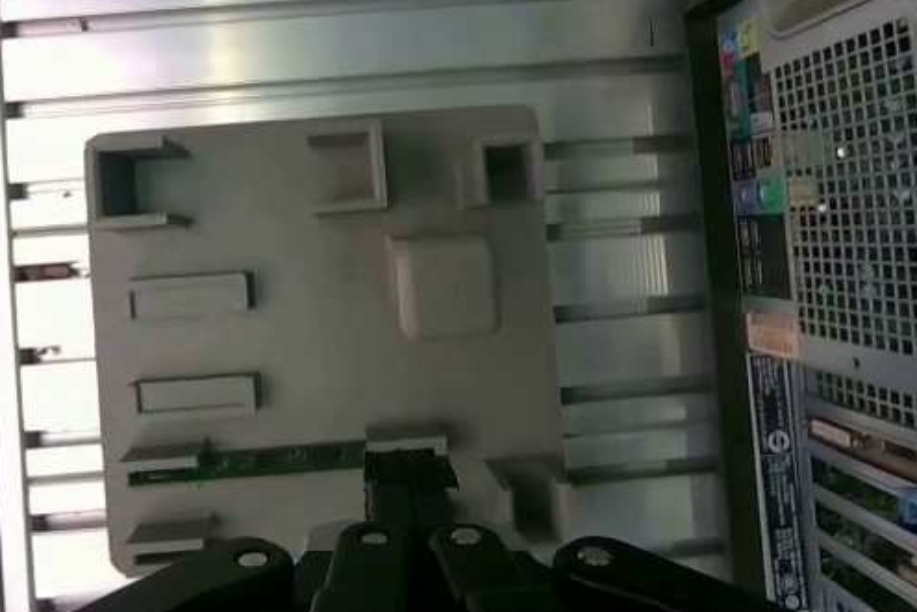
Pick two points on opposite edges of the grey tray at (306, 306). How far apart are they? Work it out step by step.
True size ≈ 21.7 cm
Edges: (99, 355), (555, 324)
Size in pixels = √((555 − 99)² + (355 − 324)²) = 457 px
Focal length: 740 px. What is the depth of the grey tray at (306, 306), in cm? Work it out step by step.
Distance from the camera = focal length × true size / size in pixels = 740 × 21.7 / 457 = 35.1 cm
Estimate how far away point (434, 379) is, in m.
0.348
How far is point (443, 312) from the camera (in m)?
0.211
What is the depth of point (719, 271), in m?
0.342
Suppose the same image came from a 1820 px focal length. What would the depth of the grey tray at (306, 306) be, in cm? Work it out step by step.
Distance from the camera = focal length × true size / size in pixels = 1820 × 21.7 / 457 = 86.4 cm
